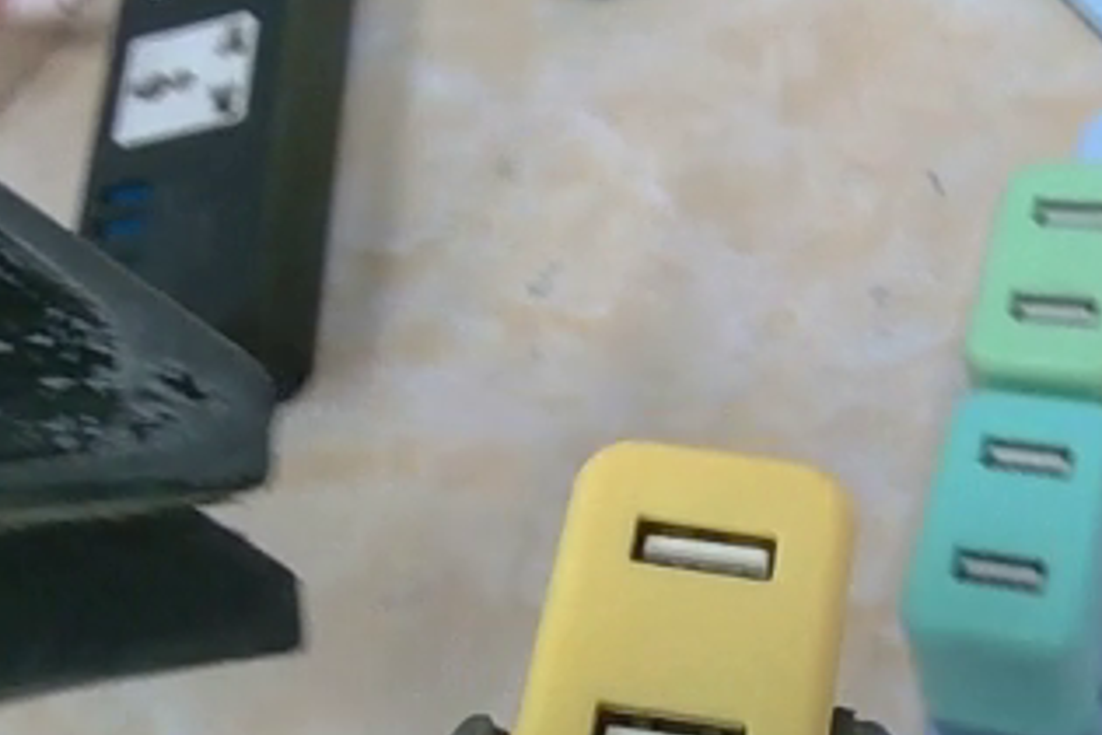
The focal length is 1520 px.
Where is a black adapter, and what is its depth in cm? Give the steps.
Pixel: (208, 75)
Edge pixels: (108, 98), (340, 124)
Span in pixels = √((340 − 108)² + (124 − 98)²) = 233 px
Actual span ≈ 5.5 cm
Distance = focal length × actual span / span in pixels = 1520 × 5.5 / 233 = 35.9 cm
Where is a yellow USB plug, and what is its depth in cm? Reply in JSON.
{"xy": [680, 670], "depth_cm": 12.5}
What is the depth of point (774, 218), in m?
0.34
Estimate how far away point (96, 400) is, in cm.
13.3
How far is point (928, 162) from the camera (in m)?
0.34
